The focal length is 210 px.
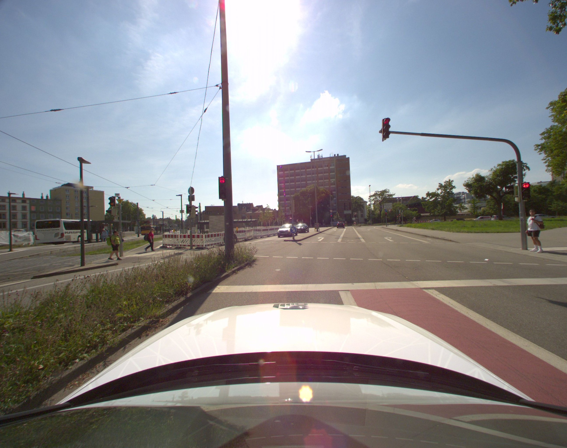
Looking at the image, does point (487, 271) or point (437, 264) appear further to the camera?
point (437, 264)

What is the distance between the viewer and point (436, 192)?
77.6 meters

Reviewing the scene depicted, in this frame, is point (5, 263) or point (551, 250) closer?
point (551, 250)

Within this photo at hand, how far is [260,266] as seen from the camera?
759 centimetres

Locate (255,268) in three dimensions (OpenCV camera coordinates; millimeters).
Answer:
(-1080, 1508, 7095)

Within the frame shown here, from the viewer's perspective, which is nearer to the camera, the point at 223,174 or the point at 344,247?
the point at 223,174

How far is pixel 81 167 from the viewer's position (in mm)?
9217

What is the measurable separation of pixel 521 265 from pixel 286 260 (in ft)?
26.0

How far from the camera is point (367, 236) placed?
848 inches

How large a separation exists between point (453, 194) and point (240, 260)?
9160 centimetres

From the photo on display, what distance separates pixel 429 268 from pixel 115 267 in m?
12.0

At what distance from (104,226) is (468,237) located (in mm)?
41596

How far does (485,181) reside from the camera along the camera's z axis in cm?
4089

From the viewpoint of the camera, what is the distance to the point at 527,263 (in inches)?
287

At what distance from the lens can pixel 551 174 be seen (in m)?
24.5

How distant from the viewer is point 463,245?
1269 centimetres

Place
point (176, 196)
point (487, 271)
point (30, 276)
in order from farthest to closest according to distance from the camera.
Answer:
point (176, 196) > point (30, 276) > point (487, 271)

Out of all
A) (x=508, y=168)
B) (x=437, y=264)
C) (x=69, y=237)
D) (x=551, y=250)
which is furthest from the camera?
(x=508, y=168)

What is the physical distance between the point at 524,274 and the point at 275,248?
33.3ft

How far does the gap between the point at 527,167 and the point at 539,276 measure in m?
47.0

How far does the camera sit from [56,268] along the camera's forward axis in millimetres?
9684

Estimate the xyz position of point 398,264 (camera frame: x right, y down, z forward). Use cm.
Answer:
(389, 144, 746)

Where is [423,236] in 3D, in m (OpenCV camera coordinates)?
(12.74, 1.29, 19.93)
